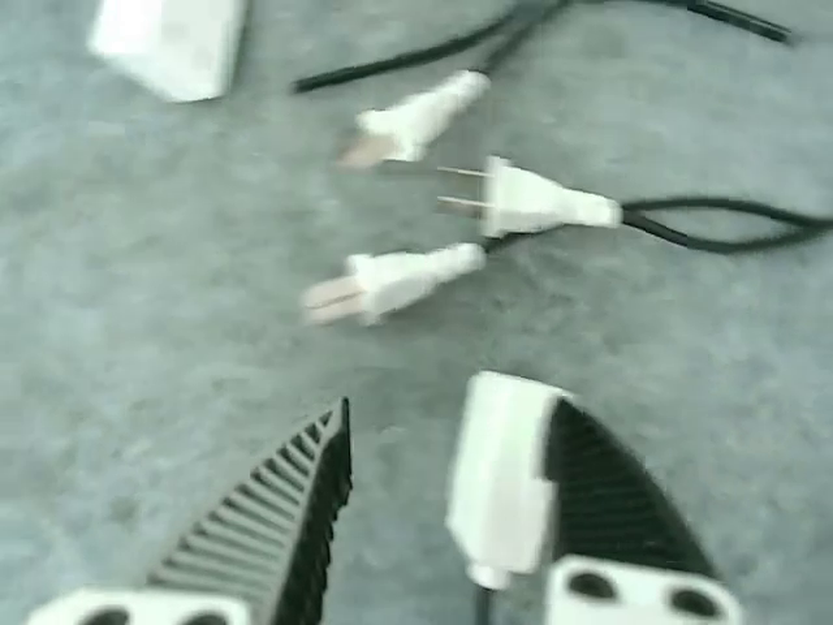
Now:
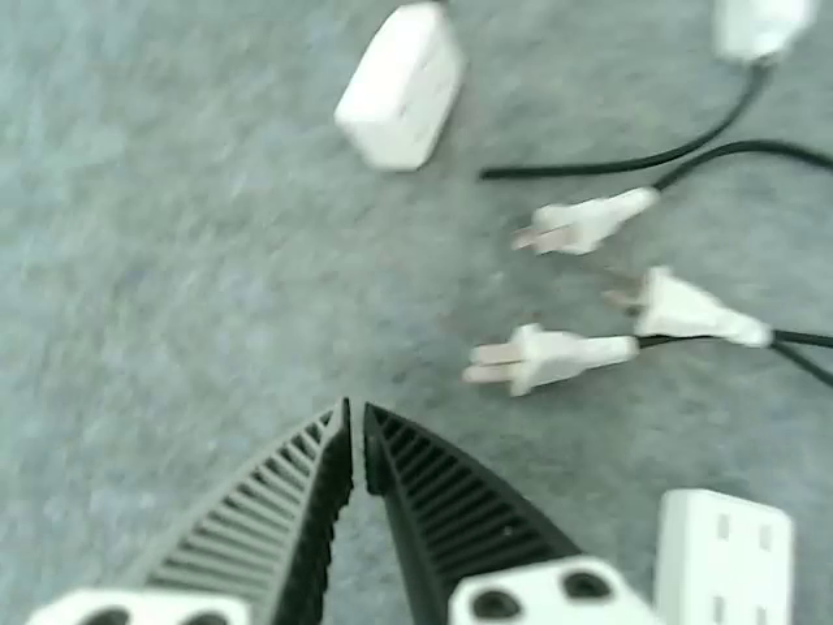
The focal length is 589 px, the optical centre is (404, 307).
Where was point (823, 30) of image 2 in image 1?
out of view
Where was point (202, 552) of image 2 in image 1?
on the gripper
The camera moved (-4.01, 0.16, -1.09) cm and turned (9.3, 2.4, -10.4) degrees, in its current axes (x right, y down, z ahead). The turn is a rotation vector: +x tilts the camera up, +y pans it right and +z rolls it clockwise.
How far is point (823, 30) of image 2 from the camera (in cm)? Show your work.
Same point in image 1: out of view, so can't triangulate
Depth ≈ 18.2 cm
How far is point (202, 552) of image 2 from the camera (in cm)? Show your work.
Same point in image 1: it moves with the camera, so can't triangulate
Depth ≈ 8.4 cm
